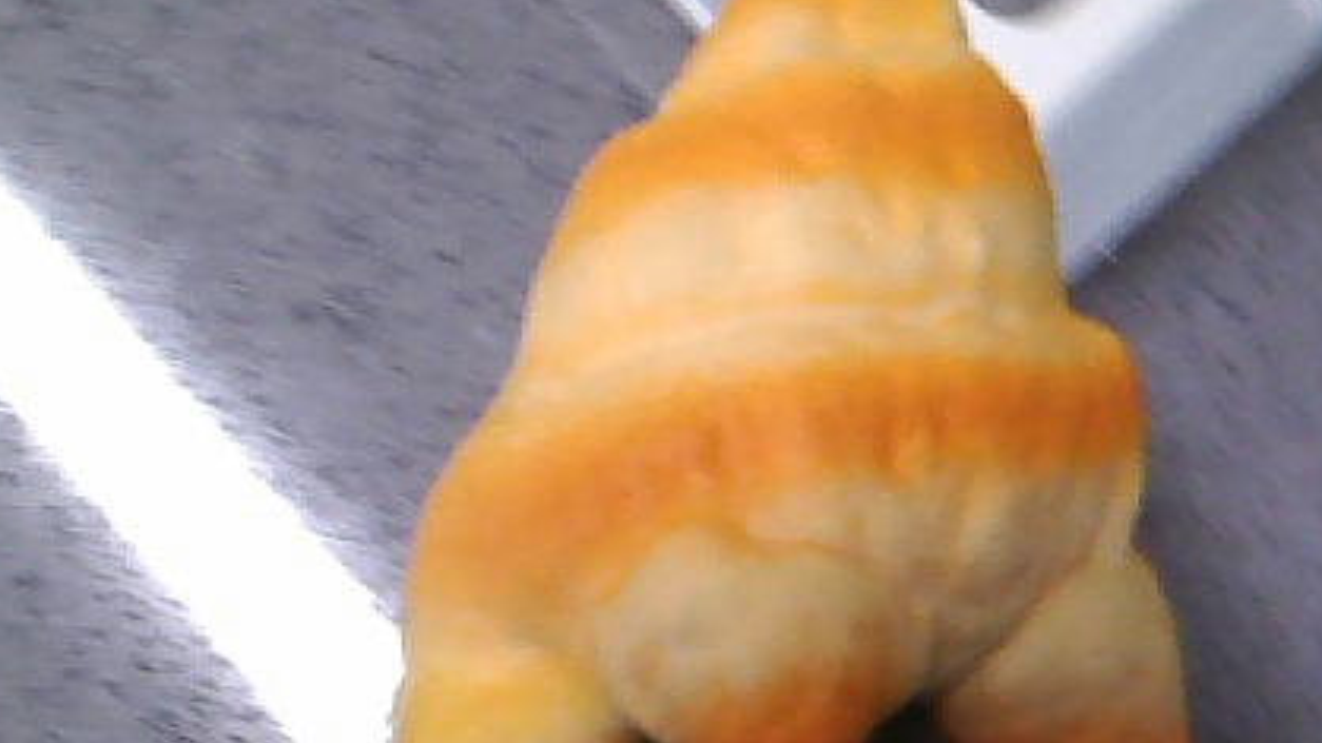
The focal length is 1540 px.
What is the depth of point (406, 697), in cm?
12.4
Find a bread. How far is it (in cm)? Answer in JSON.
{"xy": [801, 472], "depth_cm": 11.1}
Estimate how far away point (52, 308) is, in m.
0.274
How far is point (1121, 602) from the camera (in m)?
0.129
